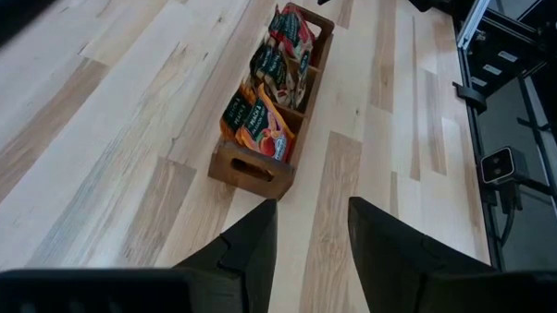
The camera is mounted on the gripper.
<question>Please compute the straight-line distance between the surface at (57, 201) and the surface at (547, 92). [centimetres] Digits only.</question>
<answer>325.4</answer>
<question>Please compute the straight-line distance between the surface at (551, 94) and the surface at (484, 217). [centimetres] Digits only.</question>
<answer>279.0</answer>
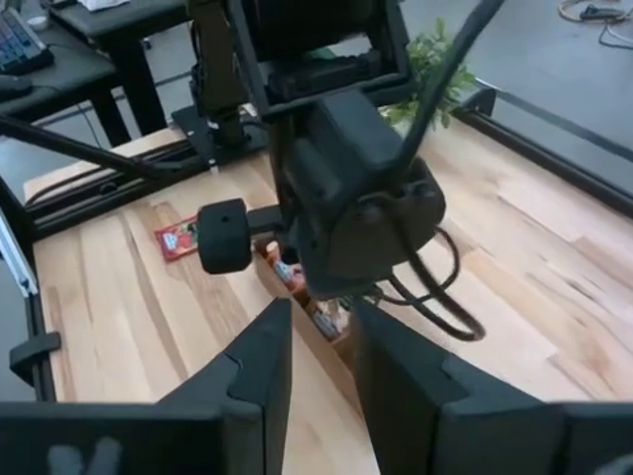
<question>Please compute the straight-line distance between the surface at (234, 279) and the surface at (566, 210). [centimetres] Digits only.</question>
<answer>45.3</answer>
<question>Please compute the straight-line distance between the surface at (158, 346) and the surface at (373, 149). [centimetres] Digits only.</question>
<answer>40.9</answer>
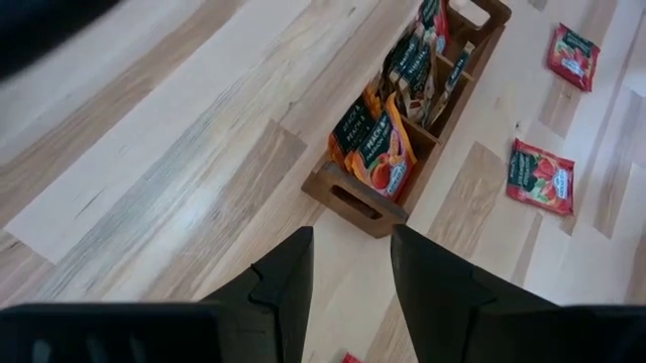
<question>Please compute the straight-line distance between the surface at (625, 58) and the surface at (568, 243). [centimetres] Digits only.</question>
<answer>28.7</answer>
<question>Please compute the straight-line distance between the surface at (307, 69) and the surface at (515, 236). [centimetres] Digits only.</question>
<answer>25.5</answer>
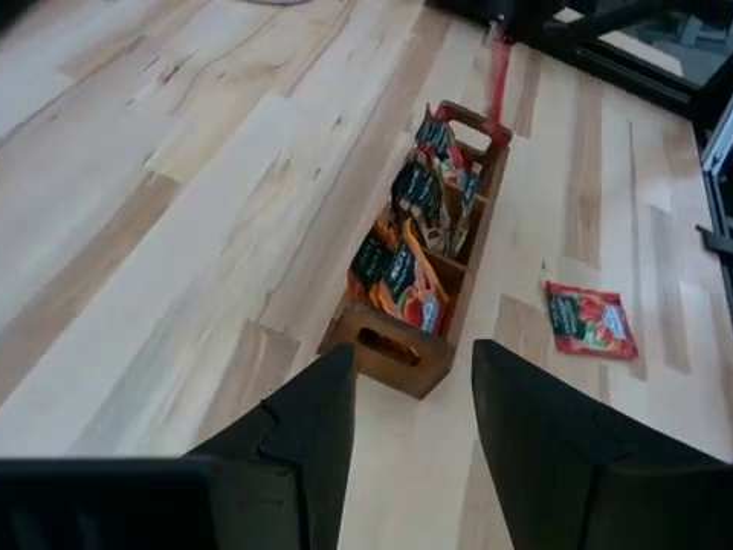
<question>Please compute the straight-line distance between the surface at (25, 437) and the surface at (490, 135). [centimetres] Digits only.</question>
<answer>39.3</answer>
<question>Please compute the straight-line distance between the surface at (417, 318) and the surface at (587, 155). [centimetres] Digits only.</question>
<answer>37.2</answer>
